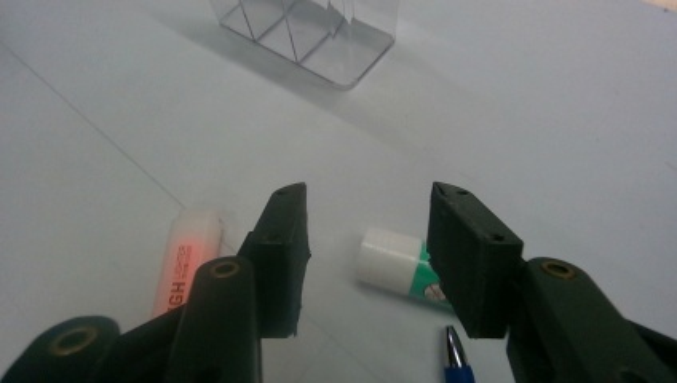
In the real scene, the point at 96,71 and the orange highlighter @ 186,264 are separated by 18.0cm, point to point.
The white-capped tube @ 395,265 sits 15.0cm from the camera.
In this image, the depth of the orange highlighter @ 186,264 is roughly 16.5cm.
Of the point at 138,235 and the point at 641,16, the one sitting further away is the point at 641,16.
The vector from the white-capped tube @ 395,265 to the point at 641,16 has a length of 24.7cm.
The estimated depth of the point at 205,189 from the camera is 19.9cm.
distance from the point at 42,82 to the point at 205,189 is roughly 16.5cm
In this image, the depth of the point at 42,82 is roughly 24.8cm.
